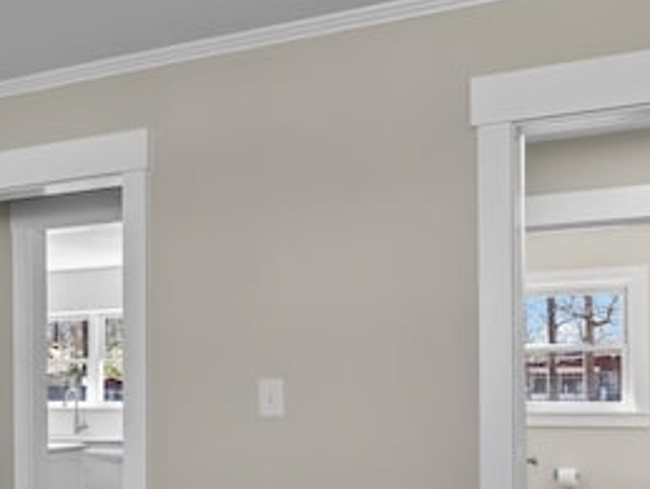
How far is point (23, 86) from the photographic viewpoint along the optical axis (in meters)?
3.54

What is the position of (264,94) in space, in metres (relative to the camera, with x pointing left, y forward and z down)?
(0.20, 3.20, -0.47)

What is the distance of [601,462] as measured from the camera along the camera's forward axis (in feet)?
21.3

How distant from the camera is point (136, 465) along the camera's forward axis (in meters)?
3.17

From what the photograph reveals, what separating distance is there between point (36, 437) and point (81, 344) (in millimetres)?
3728

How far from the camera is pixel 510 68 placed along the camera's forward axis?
9.60ft

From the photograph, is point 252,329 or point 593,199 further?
point 593,199

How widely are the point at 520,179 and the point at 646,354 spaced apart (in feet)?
13.0

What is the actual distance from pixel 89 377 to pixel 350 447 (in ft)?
17.8

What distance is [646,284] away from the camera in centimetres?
661

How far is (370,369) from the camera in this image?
2962 millimetres

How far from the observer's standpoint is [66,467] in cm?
607

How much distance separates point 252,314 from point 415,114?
0.78 m

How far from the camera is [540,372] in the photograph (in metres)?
6.85

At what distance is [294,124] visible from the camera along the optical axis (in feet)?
10.3

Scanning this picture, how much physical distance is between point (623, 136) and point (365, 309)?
6.67ft

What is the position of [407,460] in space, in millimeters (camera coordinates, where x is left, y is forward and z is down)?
(-243, 2876, 642)

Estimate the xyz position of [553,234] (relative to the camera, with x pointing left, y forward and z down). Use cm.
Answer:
(-148, 677, -4)

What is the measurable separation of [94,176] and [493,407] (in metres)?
1.58
